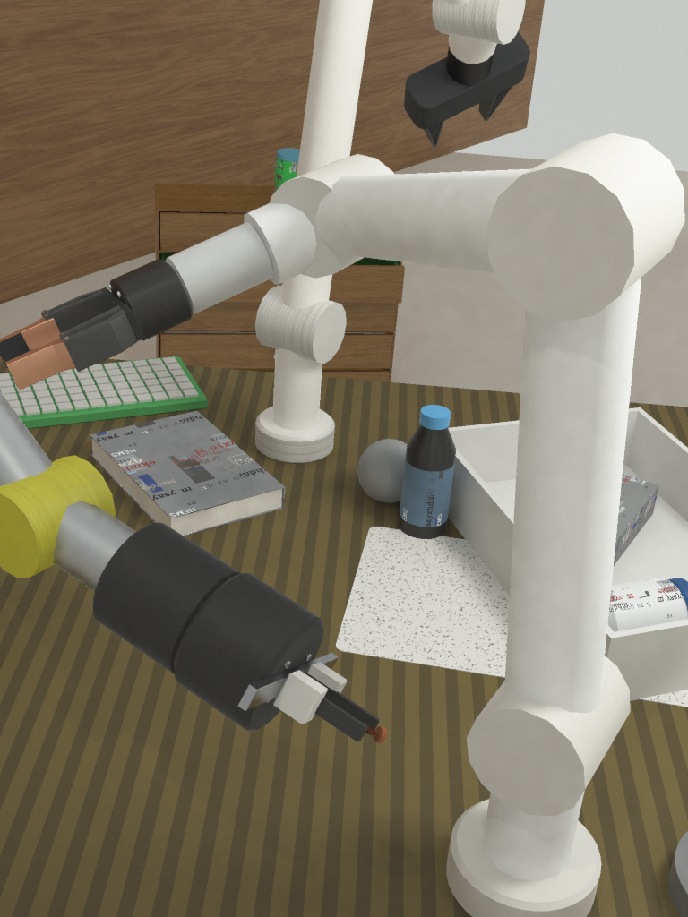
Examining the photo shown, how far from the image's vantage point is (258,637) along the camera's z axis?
0.724 meters

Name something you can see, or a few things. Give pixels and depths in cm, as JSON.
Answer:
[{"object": "ball", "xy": [382, 470], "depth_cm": 130.8}, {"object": "bottle", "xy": [428, 475], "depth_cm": 125.3}]

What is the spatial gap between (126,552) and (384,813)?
0.330 metres

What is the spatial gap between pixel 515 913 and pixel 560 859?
0.157ft

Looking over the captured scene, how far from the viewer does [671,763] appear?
1.018 metres

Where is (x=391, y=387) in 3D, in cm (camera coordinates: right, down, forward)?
(6.2, -9.2, 160.5)

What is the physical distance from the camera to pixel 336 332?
136.9 cm

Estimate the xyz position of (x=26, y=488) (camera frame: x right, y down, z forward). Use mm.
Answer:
(-200, 19, 783)

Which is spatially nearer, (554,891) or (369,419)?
(554,891)

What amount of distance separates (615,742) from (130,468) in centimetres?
58.4

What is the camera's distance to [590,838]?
89.2cm

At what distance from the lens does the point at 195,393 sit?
1.512 m

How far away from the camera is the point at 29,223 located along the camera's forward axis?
11.923ft

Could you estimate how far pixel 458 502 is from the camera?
4.277ft

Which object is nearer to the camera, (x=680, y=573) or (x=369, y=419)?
(x=680, y=573)

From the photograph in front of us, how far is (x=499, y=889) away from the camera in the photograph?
845 millimetres

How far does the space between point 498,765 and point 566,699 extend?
0.067 m

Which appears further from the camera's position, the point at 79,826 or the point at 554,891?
the point at 79,826
